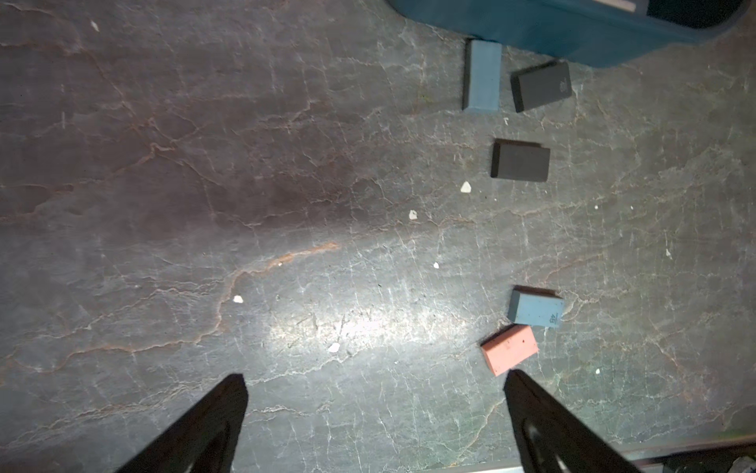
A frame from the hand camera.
(1) Which is nearer to bumping into the top border of the picture: the salmon-pink eraser at (513, 345) or the black eraser at (521, 158)?
A. the black eraser
B. the salmon-pink eraser
Solution: A
(2) Which half of a mirrored copy of this photo contains the salmon-pink eraser at (513, 345), right or left?
A. left
B. right
Solution: A
(3) With the gripper at the image centre, which of its sides is more likely to bump the blue eraser at (534, 308), right or left?
A. left
B. right
Solution: B
